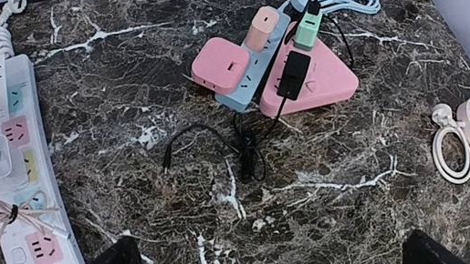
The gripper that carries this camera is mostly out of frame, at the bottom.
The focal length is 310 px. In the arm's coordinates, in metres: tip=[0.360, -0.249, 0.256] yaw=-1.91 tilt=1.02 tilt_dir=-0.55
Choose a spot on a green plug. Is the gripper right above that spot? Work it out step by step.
Green plug: at (308, 31)
Spot straight below the gripper: (197, 262)
Gap right in the image ≈ 0.105 m
Gap up in the image ≈ 0.269 m
Image right, in the arm's axes = (cos(yaw), sin(yaw)) = (cos(-1.91), sin(-1.91)) = (-0.333, -0.943)
Image up, in the arm's axes = (-sin(yaw), cos(yaw)) = (0.943, -0.333)
Move = gap right * image right + gap up * image up = 0.105 * (-0.333, -0.943) + 0.269 * (0.943, -0.333) = (0.219, -0.189) m
Target = tip + move = (0.360, -0.249) + (0.219, -0.189) = (0.579, -0.438) m
Length of the move = sqrt(0.219^2 + (-0.189)^2) = 0.289 m
Lined up (within 0.02 m)? 0.289 >= 0.02, so no
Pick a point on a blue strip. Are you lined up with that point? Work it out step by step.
Blue strip: at (245, 87)
Spot straight below the gripper: (197, 262)
Gap right in the image ≈ 0.039 m
Gap up in the image ≈ 0.202 m
Image right, in the arm's axes = (cos(yaw), sin(yaw)) = (cos(-1.91), sin(-1.91)) = (-0.333, -0.943)
Image up, in the arm's axes = (-sin(yaw), cos(yaw)) = (0.943, -0.333)
Move = gap right * image right + gap up * image up = 0.039 * (-0.333, -0.943) + 0.202 * (0.943, -0.333) = (0.177, -0.104) m
Target = tip + move = (0.360, -0.249) + (0.177, -0.104) = (0.537, -0.353) m
Length of the move = sqrt(0.177^2 + (-0.104)^2) = 0.205 m
Lined up (within 0.02 m)? 0.205 >= 0.02, so no
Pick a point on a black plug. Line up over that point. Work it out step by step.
Black plug: at (294, 74)
Spot straight below the gripper: (197, 262)
Gap right in the image ≈ 0.081 m
Gap up in the image ≈ 0.195 m
Image right, in the arm's axes = (cos(yaw), sin(yaw)) = (cos(-1.91), sin(-1.91)) = (-0.333, -0.943)
Image up, in the arm's axes = (-sin(yaw), cos(yaw)) = (0.943, -0.333)
Move = gap right * image right + gap up * image up = 0.081 * (-0.333, -0.943) + 0.195 * (0.943, -0.333) = (0.157, -0.141) m
Target = tip + move = (0.360, -0.249) + (0.157, -0.141) = (0.517, -0.390) m
Length of the move = sqrt(0.157^2 + (-0.141)^2) = 0.211 m
Lined up to begin with (within 0.02 m)? 0.211 >= 0.02, so no
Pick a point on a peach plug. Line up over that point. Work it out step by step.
Peach plug: at (261, 28)
Spot straight below the gripper: (197, 262)
Gap right in the image ≈ 0.046 m
Gap up in the image ≈ 0.263 m
Image right, in the arm's axes = (cos(yaw), sin(yaw)) = (cos(-1.91), sin(-1.91)) = (-0.333, -0.943)
Image up, in the arm's axes = (-sin(yaw), cos(yaw)) = (0.943, -0.333)
Move = gap right * image right + gap up * image up = 0.046 * (-0.333, -0.943) + 0.263 * (0.943, -0.333) = (0.233, -0.131) m
Target = tip + move = (0.360, -0.249) + (0.233, -0.131) = (0.593, -0.380) m
Length of the move = sqrt(0.233^2 + (-0.131)^2) = 0.267 m
Lined up to begin with (within 0.02 m)? 0.267 >= 0.02, so no
